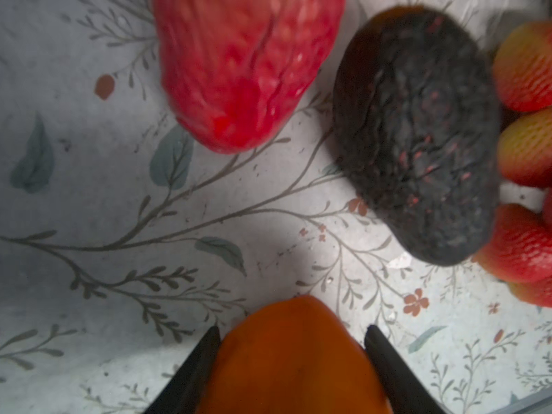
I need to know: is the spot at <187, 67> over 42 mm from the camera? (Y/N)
Y.
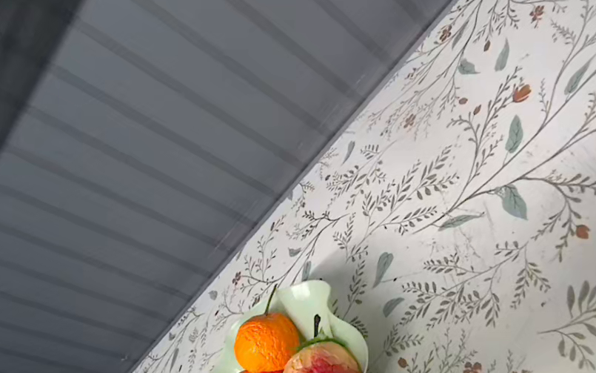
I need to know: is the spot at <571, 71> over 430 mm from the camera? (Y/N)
N.
